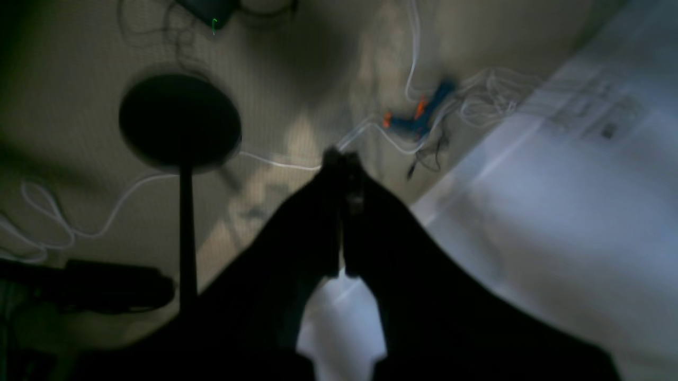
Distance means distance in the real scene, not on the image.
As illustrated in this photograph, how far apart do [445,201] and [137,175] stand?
3.077ft

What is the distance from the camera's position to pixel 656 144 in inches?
28.69

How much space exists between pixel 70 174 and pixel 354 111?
611 mm

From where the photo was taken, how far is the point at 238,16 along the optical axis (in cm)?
49.4

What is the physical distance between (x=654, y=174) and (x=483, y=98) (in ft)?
1.539

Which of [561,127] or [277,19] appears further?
[561,127]

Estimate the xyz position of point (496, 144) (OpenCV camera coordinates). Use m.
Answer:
(0.520, -0.170, 0.986)

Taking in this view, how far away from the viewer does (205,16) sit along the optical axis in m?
0.477

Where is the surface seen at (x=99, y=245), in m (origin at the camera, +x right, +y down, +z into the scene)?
(-0.601, 0.127, 0.700)

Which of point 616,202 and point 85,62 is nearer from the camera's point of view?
point 85,62

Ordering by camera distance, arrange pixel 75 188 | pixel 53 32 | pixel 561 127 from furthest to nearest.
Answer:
pixel 561 127 → pixel 75 188 → pixel 53 32

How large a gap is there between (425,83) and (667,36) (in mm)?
647

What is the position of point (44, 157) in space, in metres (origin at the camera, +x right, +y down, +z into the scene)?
(-0.562, -0.068, 0.528)

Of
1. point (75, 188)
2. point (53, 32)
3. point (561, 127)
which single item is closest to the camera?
point (53, 32)

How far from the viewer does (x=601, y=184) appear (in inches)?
31.20

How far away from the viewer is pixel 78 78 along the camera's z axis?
468 mm

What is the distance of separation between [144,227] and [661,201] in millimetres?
1302

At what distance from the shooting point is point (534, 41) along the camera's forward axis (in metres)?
0.758

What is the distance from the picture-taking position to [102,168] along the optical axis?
0.581m

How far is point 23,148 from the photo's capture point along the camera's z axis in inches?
19.92

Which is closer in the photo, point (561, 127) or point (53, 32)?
point (53, 32)

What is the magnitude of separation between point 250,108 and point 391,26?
34.3 centimetres

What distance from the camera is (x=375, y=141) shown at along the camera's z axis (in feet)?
2.629
